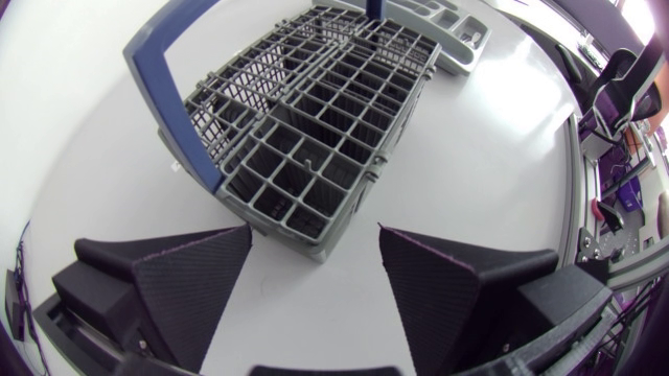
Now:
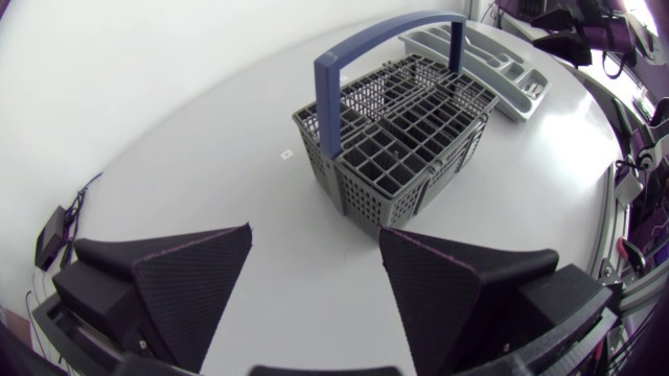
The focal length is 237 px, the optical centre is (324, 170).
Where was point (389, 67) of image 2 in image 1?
[284, 27]
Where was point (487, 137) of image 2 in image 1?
[425, 95]
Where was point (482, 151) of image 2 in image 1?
[422, 113]
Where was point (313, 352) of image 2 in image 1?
out of view
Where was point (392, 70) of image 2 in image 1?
[289, 30]
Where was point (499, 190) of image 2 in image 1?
[448, 161]
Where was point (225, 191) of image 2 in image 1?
[127, 223]
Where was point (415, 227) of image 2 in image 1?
[348, 230]
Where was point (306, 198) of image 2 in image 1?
[209, 217]
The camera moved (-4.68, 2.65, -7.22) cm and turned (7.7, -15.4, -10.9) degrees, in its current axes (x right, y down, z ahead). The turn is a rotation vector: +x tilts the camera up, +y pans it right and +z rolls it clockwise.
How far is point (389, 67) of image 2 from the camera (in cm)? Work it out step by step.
Same point in image 1: (284, 27)
Lens distortion: too large to triangulate
Estimated depth ≈ 29.2 cm
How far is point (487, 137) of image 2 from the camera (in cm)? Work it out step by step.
Same point in image 1: (425, 95)
Lens distortion: too large to triangulate
Estimated depth ≈ 34.2 cm
